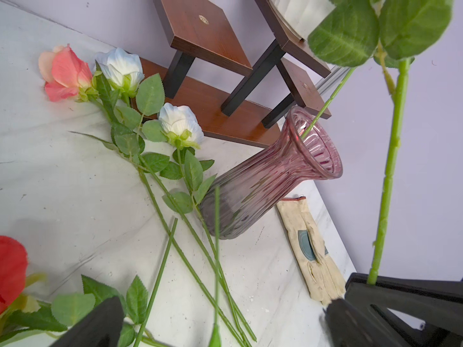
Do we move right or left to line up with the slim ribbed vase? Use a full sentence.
For alignment with the slim ribbed vase, the direction of travel is right.
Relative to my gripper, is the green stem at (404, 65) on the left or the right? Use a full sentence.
With the gripper as reference, the green stem at (404, 65) sits to the right.
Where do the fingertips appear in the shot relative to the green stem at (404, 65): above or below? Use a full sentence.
In the shot, the fingertips are below the green stem at (404, 65).
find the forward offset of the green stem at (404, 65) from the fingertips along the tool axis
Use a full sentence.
The forward offset of the green stem at (404, 65) from the gripper's fingertips along the tool axis is 4.1 cm.
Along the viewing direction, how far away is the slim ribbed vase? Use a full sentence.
The distance from the camera to the slim ribbed vase is 28.5 cm.
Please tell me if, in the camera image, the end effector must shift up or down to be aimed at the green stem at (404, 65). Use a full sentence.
Seen from the hand camera, aiming at the green stem at (404, 65) calls for a shift up.
